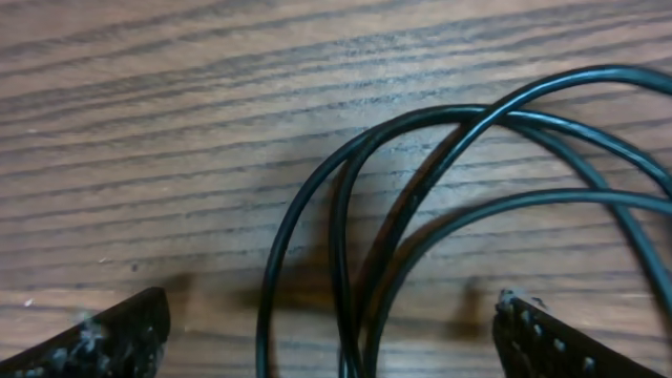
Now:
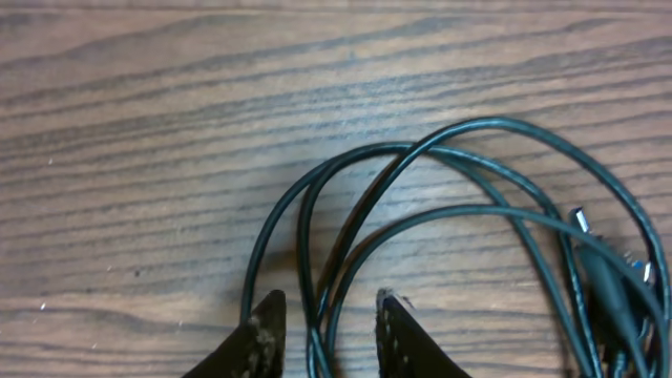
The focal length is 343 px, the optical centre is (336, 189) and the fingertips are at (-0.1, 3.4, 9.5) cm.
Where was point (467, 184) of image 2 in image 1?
[553, 161]
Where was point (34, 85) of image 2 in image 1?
[13, 38]
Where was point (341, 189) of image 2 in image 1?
[387, 167]
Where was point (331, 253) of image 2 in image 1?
[372, 248]
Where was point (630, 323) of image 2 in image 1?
out of view
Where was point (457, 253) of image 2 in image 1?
[536, 252]
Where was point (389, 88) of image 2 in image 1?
[450, 36]
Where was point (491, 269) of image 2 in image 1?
[583, 274]
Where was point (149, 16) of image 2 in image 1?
out of view
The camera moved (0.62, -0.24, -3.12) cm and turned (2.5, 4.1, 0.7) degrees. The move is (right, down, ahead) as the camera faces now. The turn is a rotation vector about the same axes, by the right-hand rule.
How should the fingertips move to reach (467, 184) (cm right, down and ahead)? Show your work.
Same point in image 1: (553, 161)
Lens distortion: small
With the camera's turn undone = (553, 161) rotated by (-2.5, -4.1, -0.7) degrees = (519, 174)
Shift in x = 519 − 467 = 52 px
Pixels from centre = 519 − 336 = 183 px
Depth = (focal length × move right − pixels from centre × move ahead) / shift = (343 × 0.62 − 183 × (-3.12)) / 52 = (212.66 − (-570.96)) / 52 = 783.62 / 52 = 15.1 cm
Right of the camera = (x − centre x) × depth / focal length = (467 − 336) × 15.1 / 343 = 5.8 cm
Down from the camera = (y − centre y) × depth / focal length = (184 − 189) × 15.1 / 343 = -0.2 cm
Offset = (right, down, depth) − fingertips = (5.8, -0.2, 15.1) − (-0.1, 3.4, 9.5) = (5.9, -3.6, 5.6) cm
Between the fingers? no
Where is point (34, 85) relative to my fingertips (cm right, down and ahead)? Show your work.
Same point in image 1: (13, 38)
Lens distortion: small
With the camera's turn undone = (13, 38) rotated by (-2.5, -4.1, -0.7) degrees = (-32, 49)
Shift in x = -32 − 34 = -66 px
Pixels from centre = -32 − 336 = -368 px
Depth = (focal length × move right − pixels from centre × move ahead) / shift = (343 × 0.62 − (-368) × (-3.12)) / (-66) = (212.66 − 1148.16) / (-66) = -935.5 / (-66) = 14.2 cm
Right of the camera ≈ -12.7 cm
Down from the camera ≈ -4.4 cm
Offset = (right, down, depth) − fingertips = (-12.7, -4.4, 14.2) − (-0.1, 3.4, 9.5) = (-12.6, -7.8, 4.7) cm
Between the fingers? no
